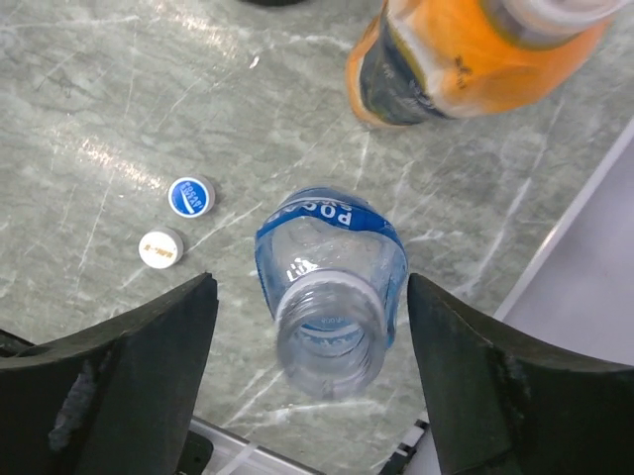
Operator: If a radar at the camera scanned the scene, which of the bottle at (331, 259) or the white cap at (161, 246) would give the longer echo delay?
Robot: The white cap.
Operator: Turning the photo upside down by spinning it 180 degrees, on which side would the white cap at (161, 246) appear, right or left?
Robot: Right.
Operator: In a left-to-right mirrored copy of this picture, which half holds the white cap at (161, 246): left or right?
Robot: Right.
